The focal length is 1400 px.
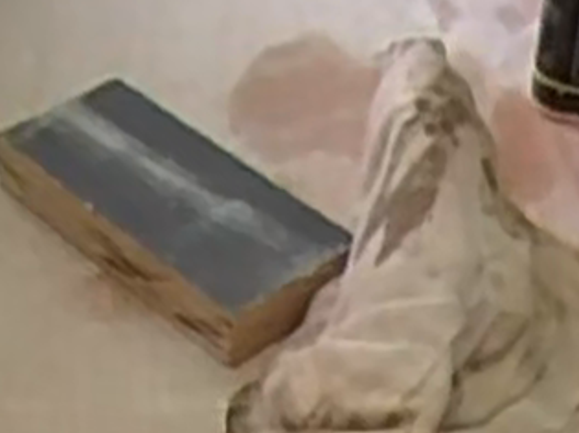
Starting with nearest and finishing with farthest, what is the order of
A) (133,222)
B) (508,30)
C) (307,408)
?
(307,408), (133,222), (508,30)

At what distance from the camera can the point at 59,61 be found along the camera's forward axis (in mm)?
541

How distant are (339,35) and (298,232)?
5.81 inches

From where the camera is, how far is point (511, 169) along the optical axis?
47.3 centimetres

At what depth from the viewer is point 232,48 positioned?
55.2 cm

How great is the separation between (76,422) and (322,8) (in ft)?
0.773

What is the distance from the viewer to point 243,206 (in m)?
0.433

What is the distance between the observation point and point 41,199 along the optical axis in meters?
0.454

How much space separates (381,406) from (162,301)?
106 mm

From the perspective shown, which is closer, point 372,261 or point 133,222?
point 372,261

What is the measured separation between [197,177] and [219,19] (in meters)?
0.143

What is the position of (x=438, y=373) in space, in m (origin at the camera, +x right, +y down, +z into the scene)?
(0.035, 0.037, 0.336)

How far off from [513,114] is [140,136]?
13.7 centimetres

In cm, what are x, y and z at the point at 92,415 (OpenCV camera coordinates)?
(-5.6, 5.7, 39.5)

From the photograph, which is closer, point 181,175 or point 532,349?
point 532,349

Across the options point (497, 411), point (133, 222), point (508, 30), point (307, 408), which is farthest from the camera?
point (508, 30)

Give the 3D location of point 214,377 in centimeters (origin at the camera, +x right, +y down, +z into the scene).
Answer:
(-2.2, 4.7, 40.5)

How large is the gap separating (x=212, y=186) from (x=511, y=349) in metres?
0.108

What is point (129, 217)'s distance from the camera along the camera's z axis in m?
0.434

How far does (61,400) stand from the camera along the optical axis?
0.400m

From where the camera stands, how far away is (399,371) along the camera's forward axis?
33.8 cm

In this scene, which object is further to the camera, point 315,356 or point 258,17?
point 258,17

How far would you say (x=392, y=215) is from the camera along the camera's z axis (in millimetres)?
374
